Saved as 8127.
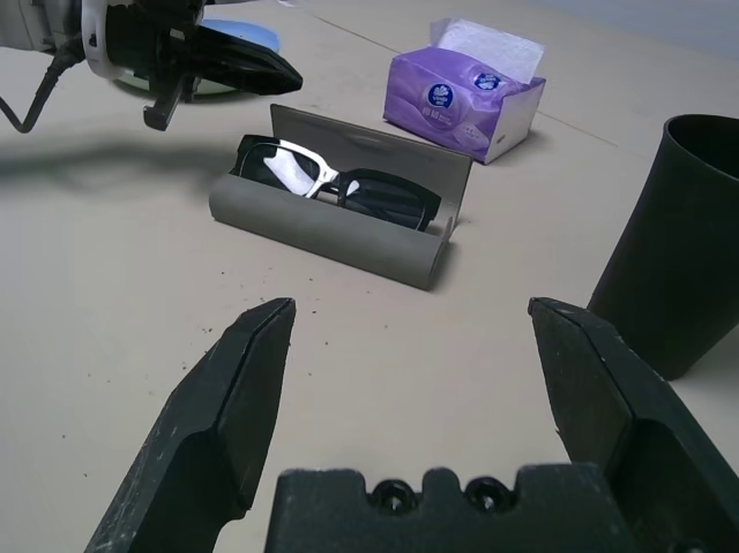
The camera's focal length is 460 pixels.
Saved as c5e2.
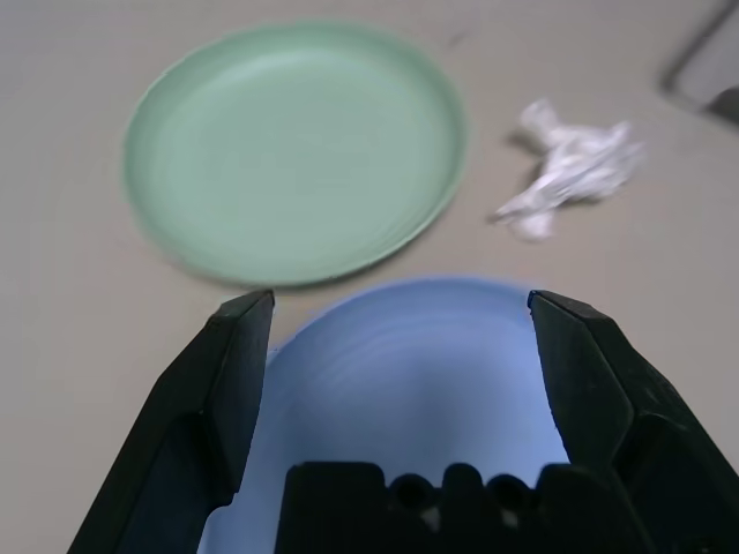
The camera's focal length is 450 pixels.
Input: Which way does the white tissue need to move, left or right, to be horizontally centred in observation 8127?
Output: Left.
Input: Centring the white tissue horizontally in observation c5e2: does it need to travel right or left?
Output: Left.
